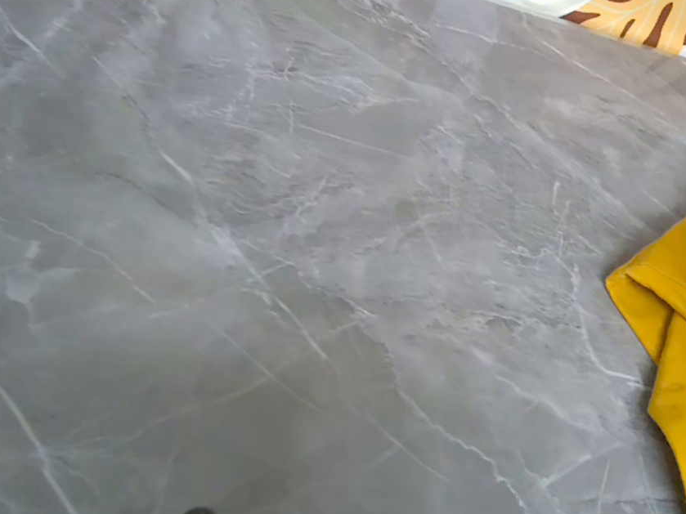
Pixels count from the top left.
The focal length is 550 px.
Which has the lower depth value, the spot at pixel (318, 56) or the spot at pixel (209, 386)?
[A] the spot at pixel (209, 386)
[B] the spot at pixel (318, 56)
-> [A] the spot at pixel (209, 386)
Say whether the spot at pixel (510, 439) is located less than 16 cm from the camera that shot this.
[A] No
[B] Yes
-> [A] No
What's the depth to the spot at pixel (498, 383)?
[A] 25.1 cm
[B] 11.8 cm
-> [A] 25.1 cm
